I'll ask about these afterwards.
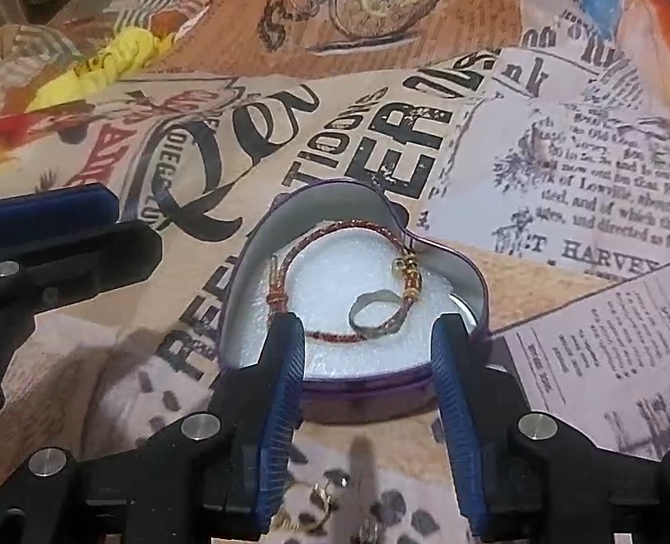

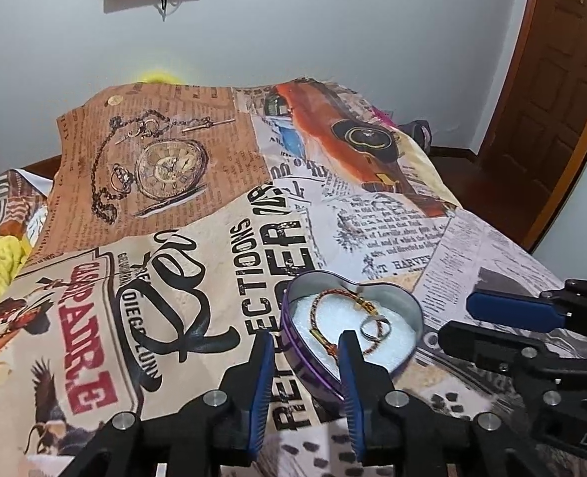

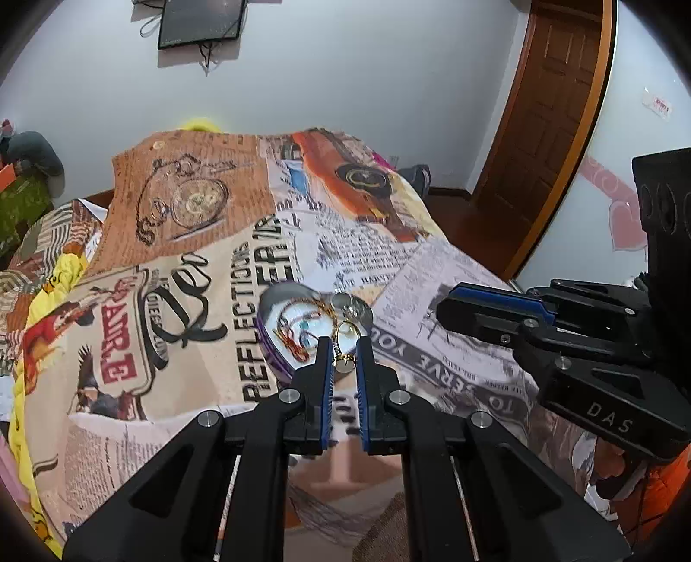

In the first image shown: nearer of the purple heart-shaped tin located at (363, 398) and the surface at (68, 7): The purple heart-shaped tin located at (363, 398).
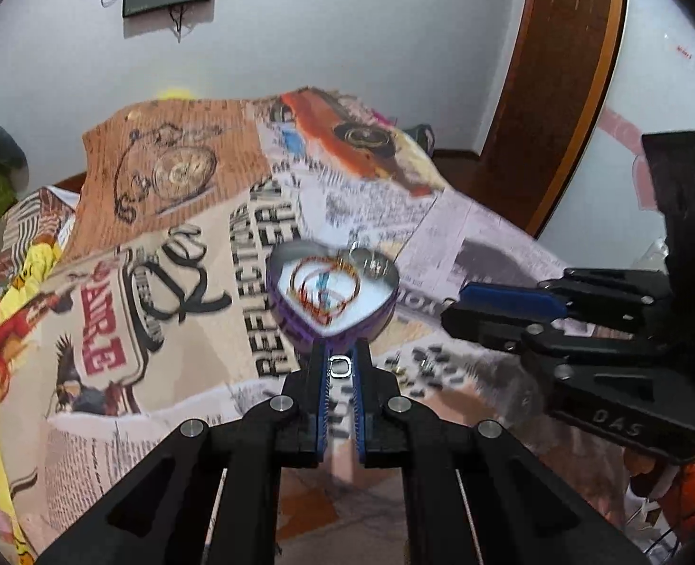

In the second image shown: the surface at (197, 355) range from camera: 19.1 centimeters.
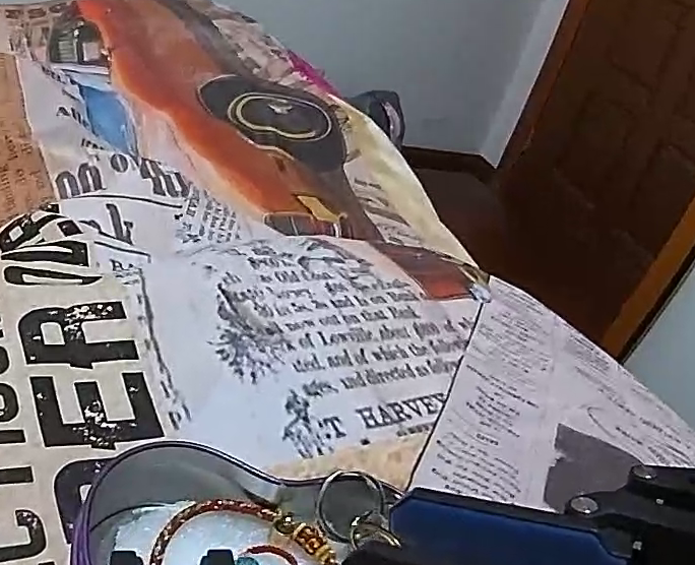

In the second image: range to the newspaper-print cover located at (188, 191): 45.8 centimeters.
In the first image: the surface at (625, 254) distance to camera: 21.0 centimeters.
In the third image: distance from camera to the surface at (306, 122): 127.2 centimeters.
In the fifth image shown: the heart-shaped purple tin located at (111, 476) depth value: 13.9 centimeters.
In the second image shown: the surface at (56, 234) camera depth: 39.0 centimeters.
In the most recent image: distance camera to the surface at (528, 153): 214.8 centimeters.
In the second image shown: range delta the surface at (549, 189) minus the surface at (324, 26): 18.5 centimeters.
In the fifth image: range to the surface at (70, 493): 16.2 centimeters.
